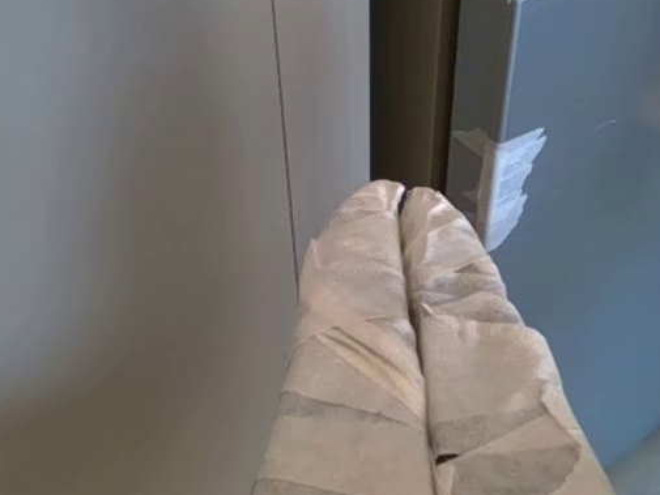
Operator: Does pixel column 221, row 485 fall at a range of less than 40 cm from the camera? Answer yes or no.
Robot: no
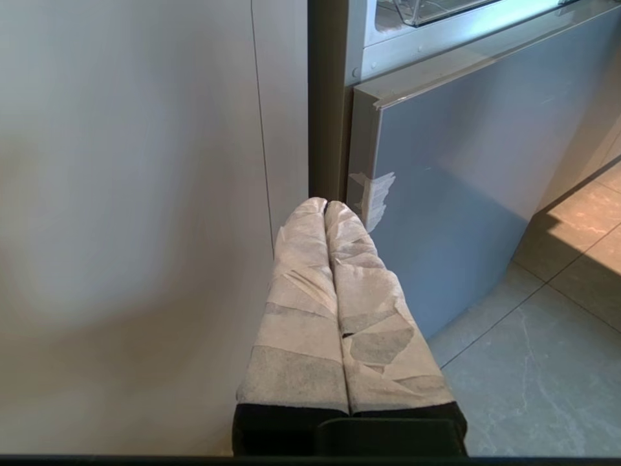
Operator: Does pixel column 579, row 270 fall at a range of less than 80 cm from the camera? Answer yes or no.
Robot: no
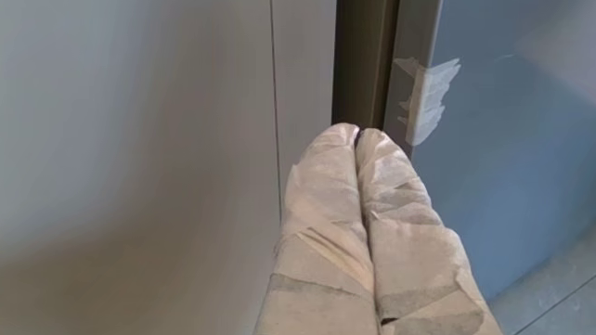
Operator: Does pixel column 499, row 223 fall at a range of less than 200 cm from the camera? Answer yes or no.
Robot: yes
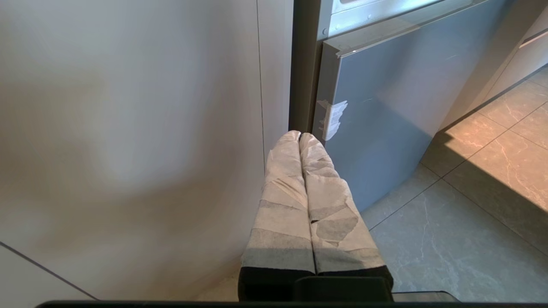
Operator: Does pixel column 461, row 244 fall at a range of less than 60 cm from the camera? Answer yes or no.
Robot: no
